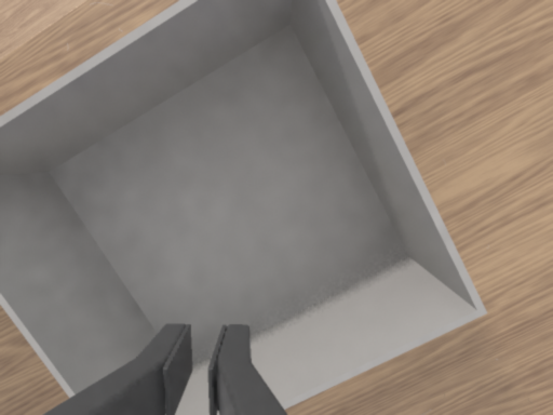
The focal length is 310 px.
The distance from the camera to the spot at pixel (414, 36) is 21.2 cm.
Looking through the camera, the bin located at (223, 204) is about 23.1 cm away.
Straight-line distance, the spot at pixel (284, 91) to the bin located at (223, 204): 9.4 cm.
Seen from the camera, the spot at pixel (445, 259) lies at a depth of 15.8 cm.
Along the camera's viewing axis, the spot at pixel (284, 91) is 21.7 cm out.
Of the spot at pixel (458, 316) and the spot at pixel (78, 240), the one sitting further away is the spot at pixel (78, 240).
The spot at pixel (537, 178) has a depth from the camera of 22.6 cm.
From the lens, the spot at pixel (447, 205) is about 23.1 cm away.
